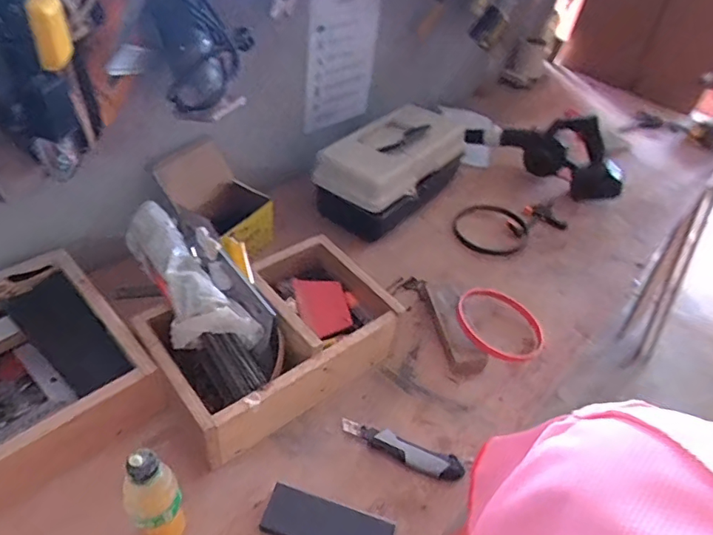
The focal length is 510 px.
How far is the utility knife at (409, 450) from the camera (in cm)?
72.5
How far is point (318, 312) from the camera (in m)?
0.823
